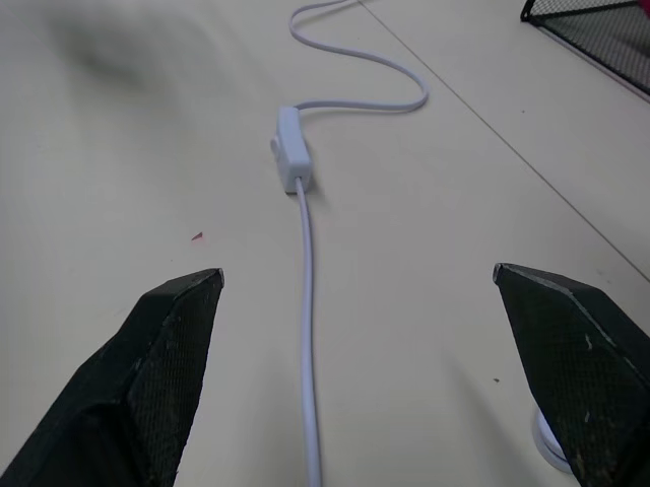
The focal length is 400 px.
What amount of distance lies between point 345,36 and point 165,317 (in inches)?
14.93

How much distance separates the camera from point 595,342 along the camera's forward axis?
6.6 centimetres

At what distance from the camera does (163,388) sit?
67 mm

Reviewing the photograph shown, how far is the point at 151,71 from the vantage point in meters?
0.313

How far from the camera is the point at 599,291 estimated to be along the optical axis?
0.247 feet

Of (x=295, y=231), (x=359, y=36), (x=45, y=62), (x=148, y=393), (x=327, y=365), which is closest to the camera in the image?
(x=148, y=393)

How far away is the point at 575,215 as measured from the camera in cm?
26.0

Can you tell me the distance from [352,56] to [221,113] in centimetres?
14.3

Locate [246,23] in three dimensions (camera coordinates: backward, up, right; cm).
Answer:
(-37.5, 20.7, -6.9)

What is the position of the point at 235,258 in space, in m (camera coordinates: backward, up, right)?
(-0.213, -0.008, -0.045)

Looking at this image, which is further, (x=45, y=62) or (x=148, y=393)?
(x=45, y=62)

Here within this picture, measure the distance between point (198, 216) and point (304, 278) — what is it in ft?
0.240

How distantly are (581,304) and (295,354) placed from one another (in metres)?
0.130

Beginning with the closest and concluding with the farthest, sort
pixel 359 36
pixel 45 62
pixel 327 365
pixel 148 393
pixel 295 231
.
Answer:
pixel 148 393, pixel 327 365, pixel 295 231, pixel 45 62, pixel 359 36

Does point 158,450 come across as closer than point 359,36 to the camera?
Yes

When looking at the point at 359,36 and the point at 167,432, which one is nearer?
the point at 167,432

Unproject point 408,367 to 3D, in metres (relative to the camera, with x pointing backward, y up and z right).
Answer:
(-0.183, -0.057, 0.041)

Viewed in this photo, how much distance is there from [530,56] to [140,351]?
17.73 inches

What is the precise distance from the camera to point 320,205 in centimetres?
24.3

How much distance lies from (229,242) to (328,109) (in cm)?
14.4

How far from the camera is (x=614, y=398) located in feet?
0.203

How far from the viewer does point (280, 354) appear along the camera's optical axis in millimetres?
180

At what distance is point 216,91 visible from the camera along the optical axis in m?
0.304
